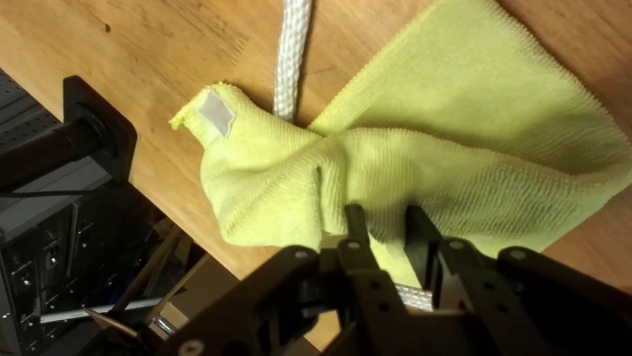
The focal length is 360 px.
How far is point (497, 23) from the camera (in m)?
0.14
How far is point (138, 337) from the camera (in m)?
1.04
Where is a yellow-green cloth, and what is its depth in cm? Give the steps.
Location: (464, 130)
Edge pixels: (220, 226), (585, 89)
Span in the image = √((585 − 220)² + (226 − 89)²) = 390 px
Physical span ≈ 17.8 cm
Distance = focal length × physical span ÷ span in the image = 360 × 17.8 ÷ 390 = 16.4 cm
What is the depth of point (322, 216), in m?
0.17
